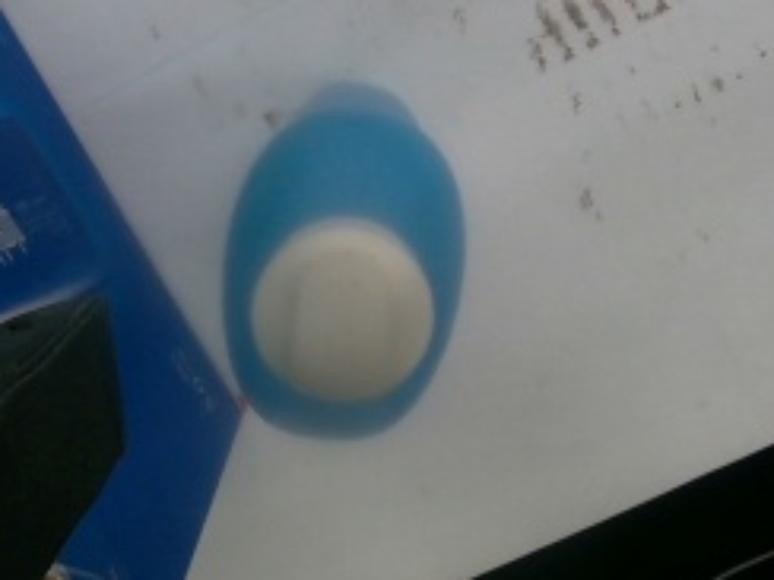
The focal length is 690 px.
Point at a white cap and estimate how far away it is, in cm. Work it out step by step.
Pixel: (344, 309)
Edges: (255, 310), (432, 310)
Apparent size = 432 − 255 = 177 px
Real size ≈ 3.1 cm
Depth = focal length × real size ÷ apparent size = 690 × 3.1 ÷ 177 = 12.1 cm
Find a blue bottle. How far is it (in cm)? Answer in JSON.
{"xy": [344, 251], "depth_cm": 11.3}
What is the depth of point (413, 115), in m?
0.30
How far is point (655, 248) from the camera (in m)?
0.32
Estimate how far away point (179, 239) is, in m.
0.31
